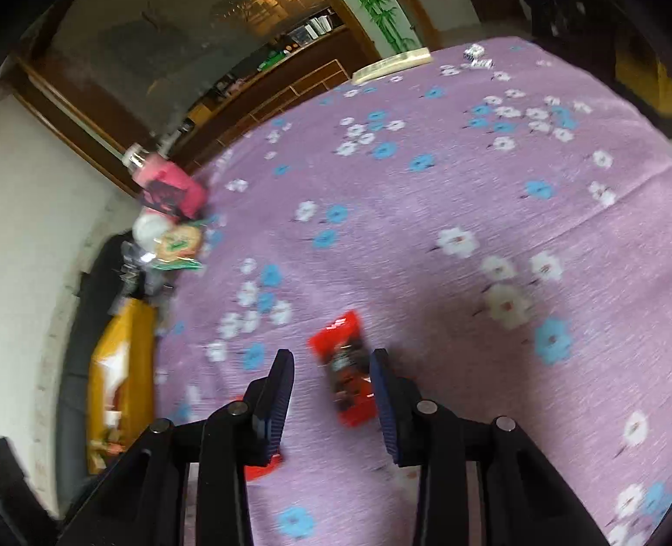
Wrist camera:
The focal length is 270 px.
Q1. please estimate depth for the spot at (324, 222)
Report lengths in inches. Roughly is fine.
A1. 9 in

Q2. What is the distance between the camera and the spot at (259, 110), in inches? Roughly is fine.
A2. 36 in

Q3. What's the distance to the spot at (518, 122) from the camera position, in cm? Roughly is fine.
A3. 17 cm

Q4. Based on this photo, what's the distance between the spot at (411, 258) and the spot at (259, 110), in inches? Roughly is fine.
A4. 41 in

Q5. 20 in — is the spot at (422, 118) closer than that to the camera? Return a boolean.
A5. true

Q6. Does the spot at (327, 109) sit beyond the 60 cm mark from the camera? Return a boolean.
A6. false

